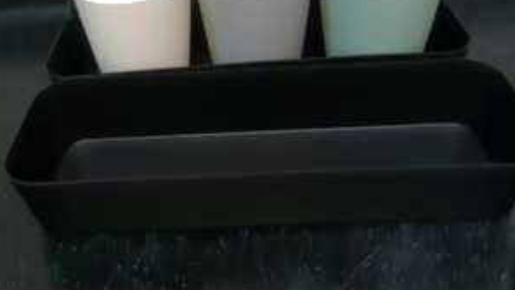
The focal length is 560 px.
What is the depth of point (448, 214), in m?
0.273
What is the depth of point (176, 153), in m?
0.332
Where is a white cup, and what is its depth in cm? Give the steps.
Location: (127, 25)
Opposite edges: (79, 14), (190, 5)
Size in the image = √((190 − 79)² + (14 − 5)²) = 111 px
Real size ≈ 6.7 cm
Distance from the camera = focal length × real size ÷ size in the image = 560 × 6.7 ÷ 111 = 33.8 cm
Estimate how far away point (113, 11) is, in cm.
32.4
